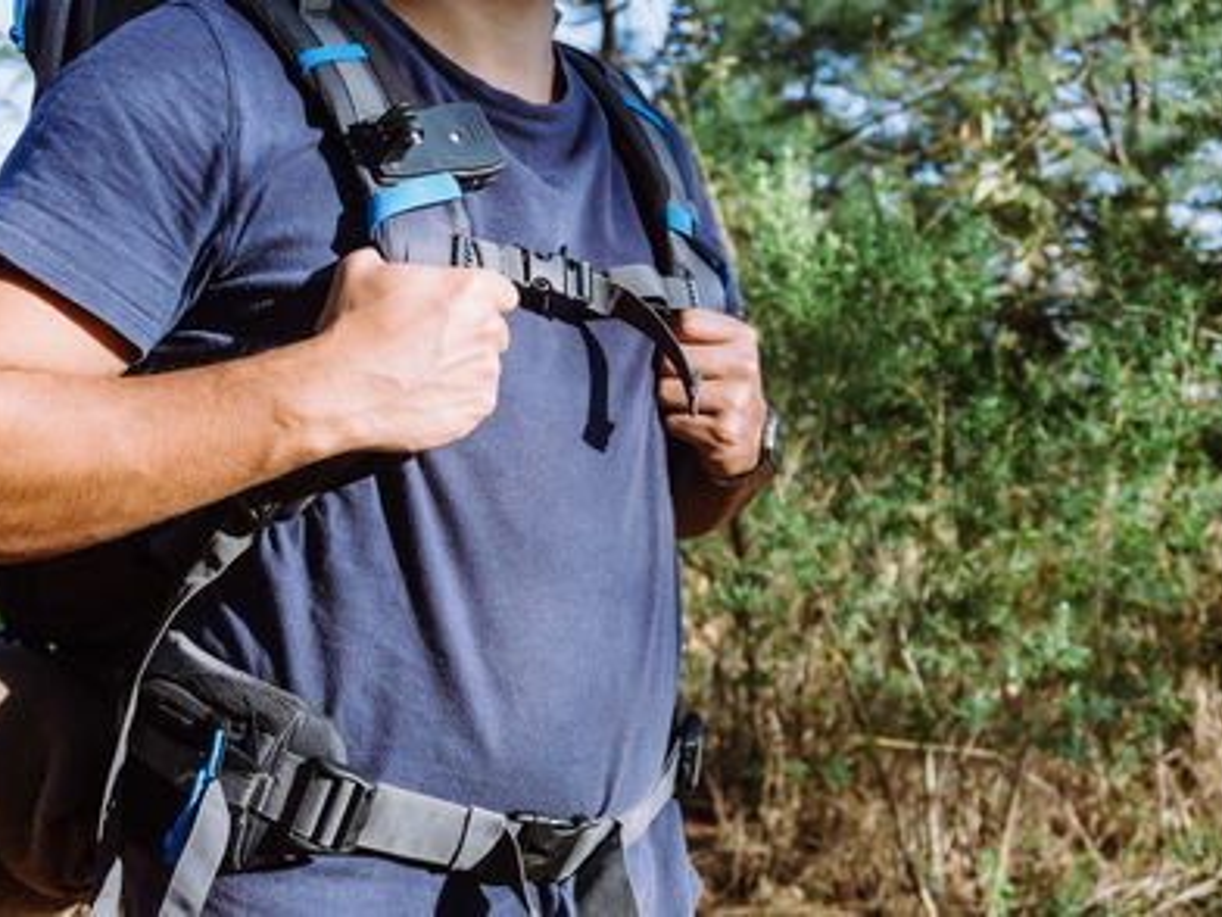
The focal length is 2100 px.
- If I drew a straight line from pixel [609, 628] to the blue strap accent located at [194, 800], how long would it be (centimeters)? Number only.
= 22.9
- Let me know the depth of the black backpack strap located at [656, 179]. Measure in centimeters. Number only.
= 118.9
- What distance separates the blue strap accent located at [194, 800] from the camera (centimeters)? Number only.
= 97.6
